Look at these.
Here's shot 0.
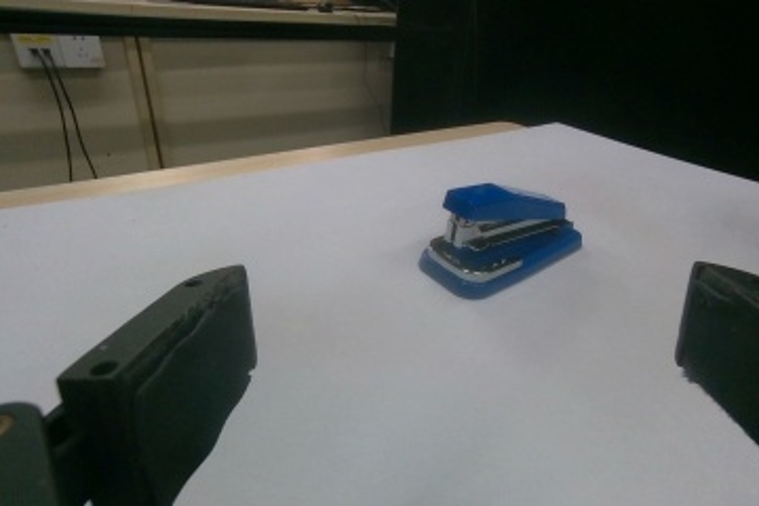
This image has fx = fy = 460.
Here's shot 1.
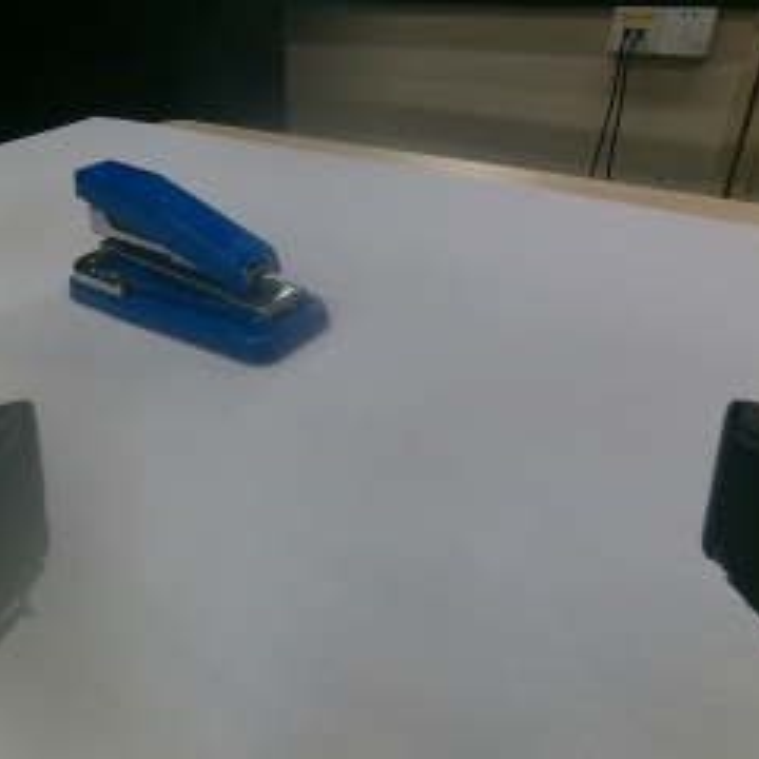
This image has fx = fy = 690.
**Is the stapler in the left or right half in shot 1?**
Left.

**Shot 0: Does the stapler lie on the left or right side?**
Right.

